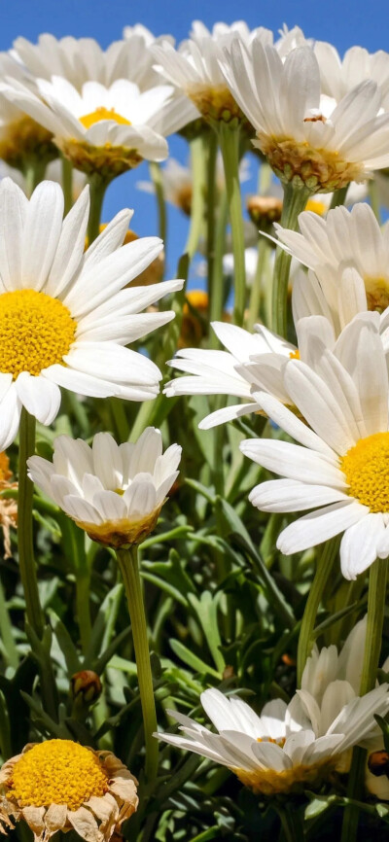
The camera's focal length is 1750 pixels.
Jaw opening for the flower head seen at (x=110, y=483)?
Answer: roughly 2.8 centimeters
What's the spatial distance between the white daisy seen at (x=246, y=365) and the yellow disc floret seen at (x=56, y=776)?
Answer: roughly 9.2 centimeters
